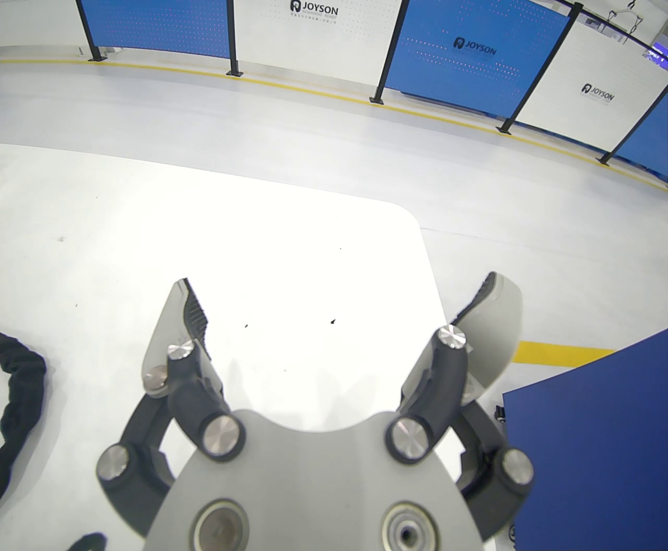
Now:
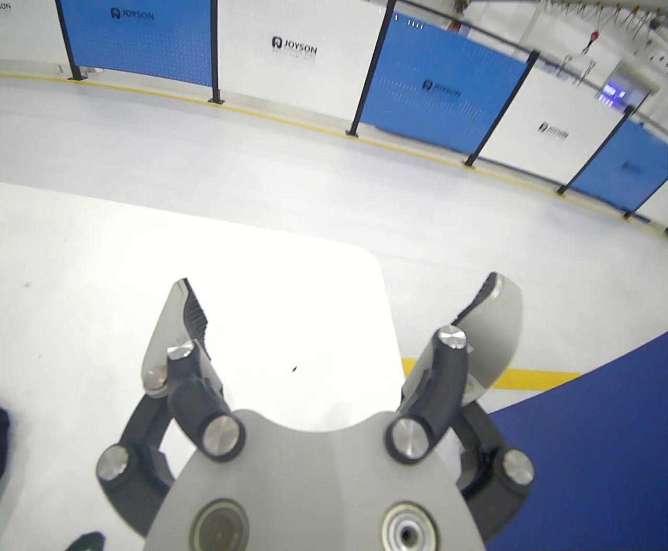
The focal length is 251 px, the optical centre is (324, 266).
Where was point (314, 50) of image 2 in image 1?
[335, 11]
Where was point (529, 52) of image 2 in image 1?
[570, 5]
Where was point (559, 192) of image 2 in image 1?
[602, 160]
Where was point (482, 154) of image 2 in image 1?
[519, 119]
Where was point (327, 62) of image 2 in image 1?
[349, 24]
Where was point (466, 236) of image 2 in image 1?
[500, 207]
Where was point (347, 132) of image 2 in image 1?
[372, 99]
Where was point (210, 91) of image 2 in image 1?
[228, 63]
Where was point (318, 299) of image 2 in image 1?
[354, 255]
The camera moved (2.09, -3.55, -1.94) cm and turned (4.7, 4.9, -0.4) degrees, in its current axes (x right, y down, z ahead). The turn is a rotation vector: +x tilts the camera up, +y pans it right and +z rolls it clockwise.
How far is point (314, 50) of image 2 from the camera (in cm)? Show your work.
In image 1: (335, 11)
Lens distortion: too large to triangulate
Estimated depth ≈ 208.8 cm
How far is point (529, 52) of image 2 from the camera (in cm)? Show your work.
In image 1: (570, 5)
Lens distortion: too large to triangulate
Estimated depth ≈ 209.6 cm
